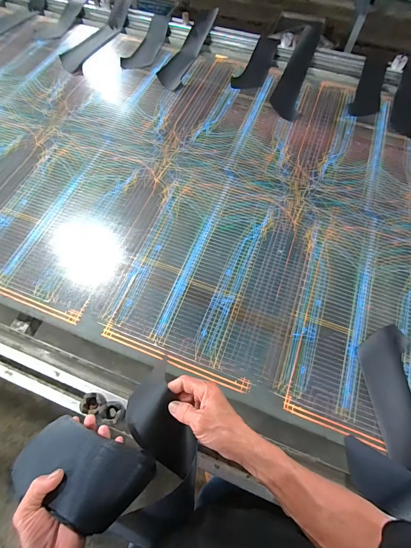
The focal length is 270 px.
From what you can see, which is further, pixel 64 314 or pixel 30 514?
pixel 64 314

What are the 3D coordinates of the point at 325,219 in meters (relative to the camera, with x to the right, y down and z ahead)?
(0.300, -0.137, 0.673)

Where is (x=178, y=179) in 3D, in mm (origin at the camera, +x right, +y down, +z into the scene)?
(-73, -252, 719)

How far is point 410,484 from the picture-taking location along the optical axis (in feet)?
1.390

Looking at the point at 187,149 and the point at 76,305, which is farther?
the point at 187,149

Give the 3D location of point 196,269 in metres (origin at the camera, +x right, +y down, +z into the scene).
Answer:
(-0.020, -0.011, 0.619)

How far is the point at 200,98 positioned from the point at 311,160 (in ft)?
1.303

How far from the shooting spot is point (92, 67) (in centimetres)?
88.0

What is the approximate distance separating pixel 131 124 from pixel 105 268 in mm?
464

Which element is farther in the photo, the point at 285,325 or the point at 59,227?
the point at 59,227

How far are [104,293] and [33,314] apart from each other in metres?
0.156

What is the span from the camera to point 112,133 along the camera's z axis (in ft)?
2.554

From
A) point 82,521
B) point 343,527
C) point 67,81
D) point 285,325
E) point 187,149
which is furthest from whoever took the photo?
point 67,81

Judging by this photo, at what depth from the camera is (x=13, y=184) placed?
0.691 meters

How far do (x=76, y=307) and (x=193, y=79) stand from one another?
793 millimetres

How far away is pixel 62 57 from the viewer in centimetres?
89.7

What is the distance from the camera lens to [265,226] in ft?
2.186

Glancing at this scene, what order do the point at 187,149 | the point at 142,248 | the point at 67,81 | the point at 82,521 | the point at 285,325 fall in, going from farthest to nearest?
the point at 67,81 → the point at 187,149 → the point at 142,248 → the point at 285,325 → the point at 82,521

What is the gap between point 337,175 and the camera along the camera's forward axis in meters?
0.733

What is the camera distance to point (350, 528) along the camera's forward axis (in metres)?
0.291

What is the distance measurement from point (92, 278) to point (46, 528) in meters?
0.413

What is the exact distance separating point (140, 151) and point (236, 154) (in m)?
0.267

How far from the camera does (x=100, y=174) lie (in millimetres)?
718
